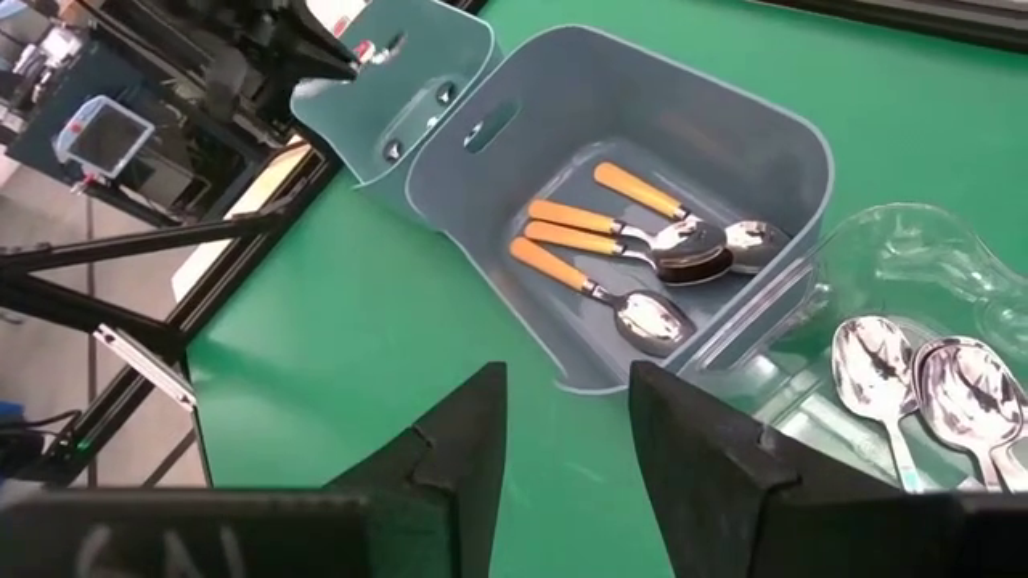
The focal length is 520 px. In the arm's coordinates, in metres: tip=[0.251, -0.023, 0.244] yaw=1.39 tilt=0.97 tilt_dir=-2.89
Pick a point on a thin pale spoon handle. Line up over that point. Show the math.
Thin pale spoon handle: pixel (905, 464)
Going straight down, the gripper lands at: (761, 496)
Offset right in the picture ≈ 0.072 m
Offset up in the picture ≈ 0.011 m
Picture right, in the arm's axes = (cos(yaw), sin(yaw)) = (cos(1.39), sin(1.39)) = (0.180, 0.984)
Picture up, in the arm's axes = (-sin(yaw), cos(yaw)) = (-0.984, 0.180)
Move = offset right × picture right + offset up × picture up = 0.072 × (0.180, 0.984) + 0.011 × (-0.984, 0.180) = (0.002, 0.073) m
Target = tip + move = (0.251, -0.023) + (0.002, 0.073) = (0.253, 0.050) m
Distance to move = √(0.002² + 0.073²) = 0.073 m
Lined up already (within 0.02 m)? 0.073 ≥ 0.02, so no
